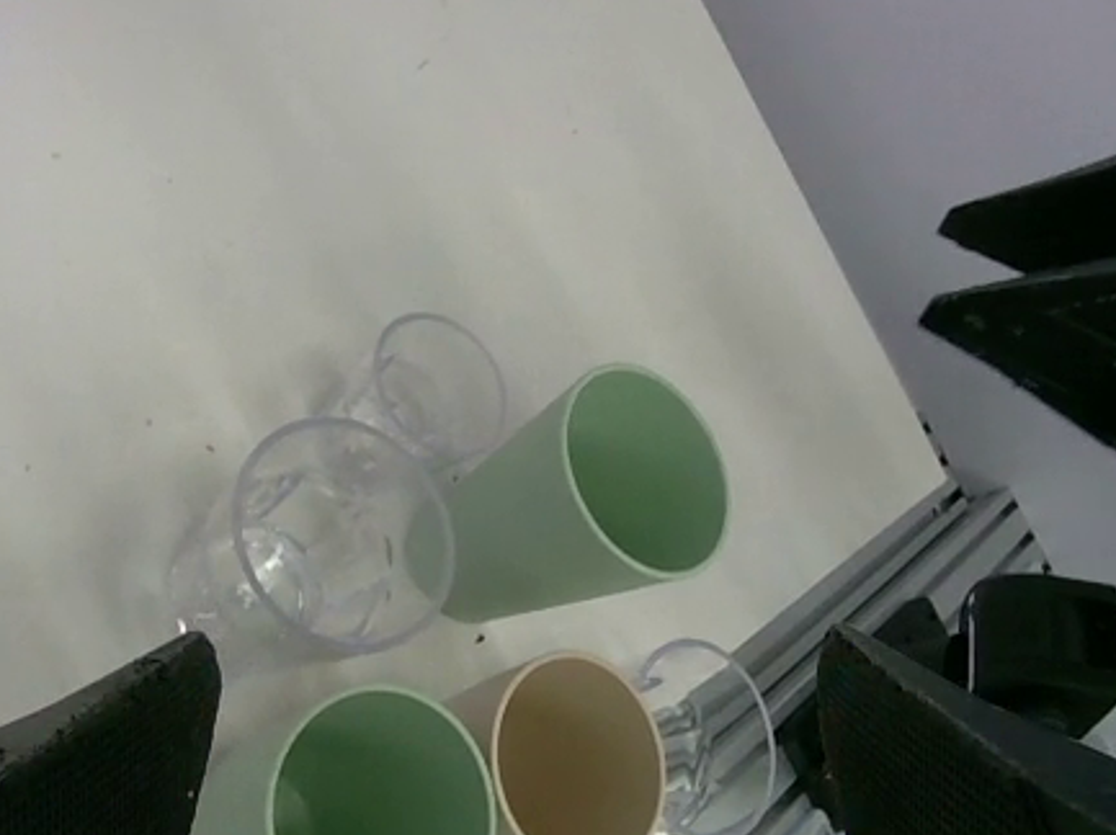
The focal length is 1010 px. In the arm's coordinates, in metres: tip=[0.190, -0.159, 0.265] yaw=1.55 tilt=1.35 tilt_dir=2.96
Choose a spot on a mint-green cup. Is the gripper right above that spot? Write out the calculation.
Mint-green cup: pixel (627, 439)
Where the gripper would land: (74, 833)
Error right in the image ≈ 0.171 m
Error up in the image ≈ 0.161 m
Image right, in the arm's axes = (cos(yaw), sin(yaw)) = (cos(1.55), sin(1.55)) = (0.021, 1.000)
Image up, in the arm's axes = (-sin(yaw), cos(yaw)) = (-1.000, 0.021)
Move = error right × image right + error up × image up = 0.171 × (0.021, 1.000) + 0.161 × (-1.000, 0.021) = (-0.157, 0.174) m
New position = tip + move = (0.190, -0.159) + (-0.157, 0.174) = (0.033, 0.015) m
Distance to move = √((-0.157)² + 0.174²) = 0.234 m
Lined up (within 0.02 m)? 0.234 ≥ 0.02, so no
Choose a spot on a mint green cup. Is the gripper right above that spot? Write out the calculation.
Mint green cup: pixel (341, 820)
Where the gripper would land: (74, 833)
Error right in the image ≈ 0.088 m
Error up in the image ≈ 0.009 m
Image right, in the arm's axes = (cos(yaw), sin(yaw)) = (cos(1.55), sin(1.55)) = (0.021, 1.000)
Image up, in the arm's axes = (-sin(yaw), cos(yaw)) = (-1.000, 0.021)
Move = error right × image right + error up × image up = 0.088 × (0.021, 1.000) + 0.009 × (-1.000, 0.021) = (-0.007, 0.088) m
New position = tip + move = (0.190, -0.159) + (-0.007, 0.088) = (0.183, -0.071) m
Distance to move = √((-0.007)² + 0.088²) = 0.088 m
Lined up (within 0.02 m)? 0.088 ≥ 0.02, so no
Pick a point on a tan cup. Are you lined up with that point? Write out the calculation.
Tan cup: pixel (565, 730)
Where the gripper would land: (74, 833)
Error right in the image ≈ 0.158 m
Error up in the image ≈ 0.042 m
Image right, in the arm's axes = (cos(yaw), sin(yaw)) = (cos(1.55), sin(1.55)) = (0.021, 1.000)
Image up, in the arm's axes = (-sin(yaw), cos(yaw)) = (-1.000, 0.021)
Move = error right × image right + error up × image up = 0.158 × (0.021, 1.000) + 0.042 × (-1.000, 0.021) = (-0.039, 0.159) m
New position = tip + move = (0.190, -0.159) + (-0.039, 0.159) = (0.151, 0.000) m
Distance to move = √((-0.039)² + 0.159²) = 0.164 m
Lined up (within 0.02 m)? 0.164 ≥ 0.02, so no
